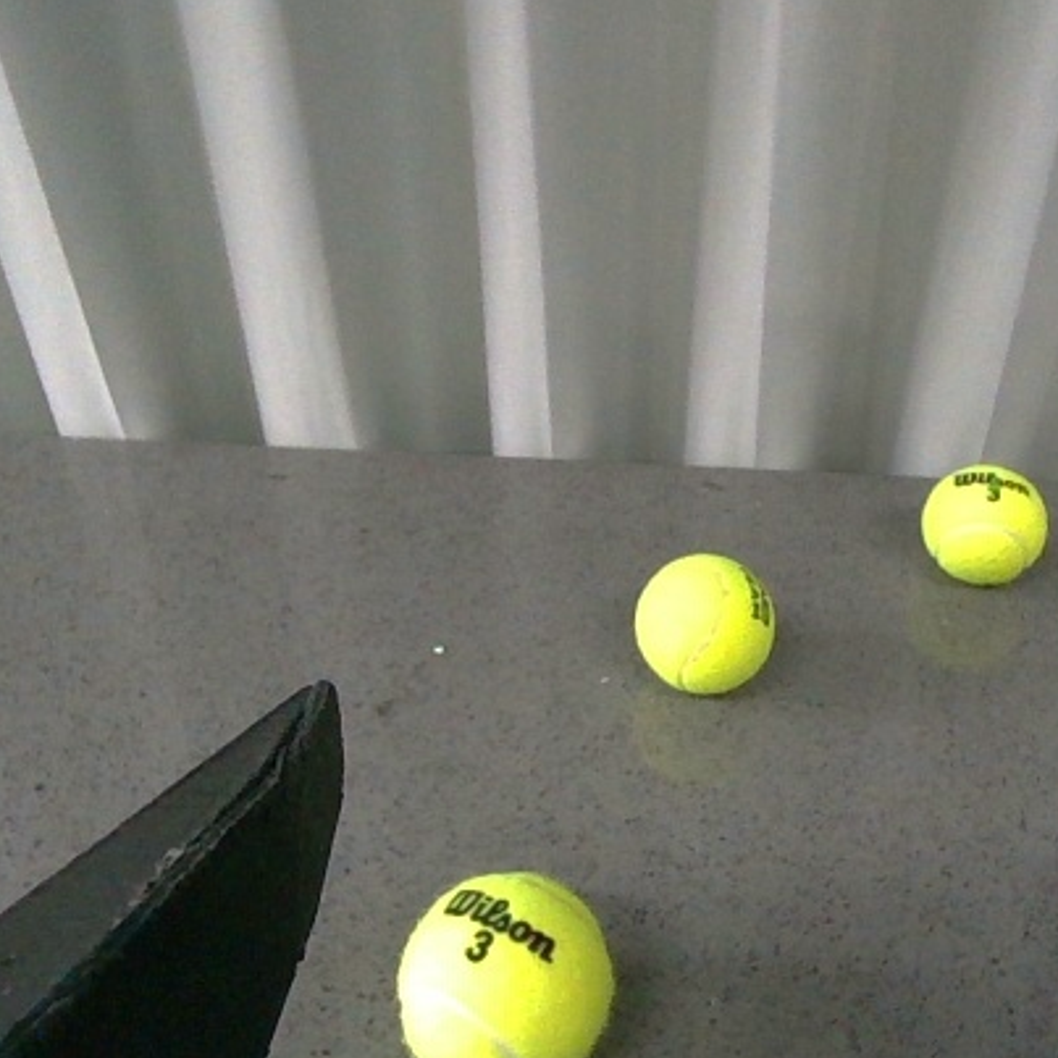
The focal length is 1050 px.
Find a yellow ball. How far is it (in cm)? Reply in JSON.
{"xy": [505, 972], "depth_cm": 31.4}
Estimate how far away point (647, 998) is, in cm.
37.2
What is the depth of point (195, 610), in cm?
54.8
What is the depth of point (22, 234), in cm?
62.8
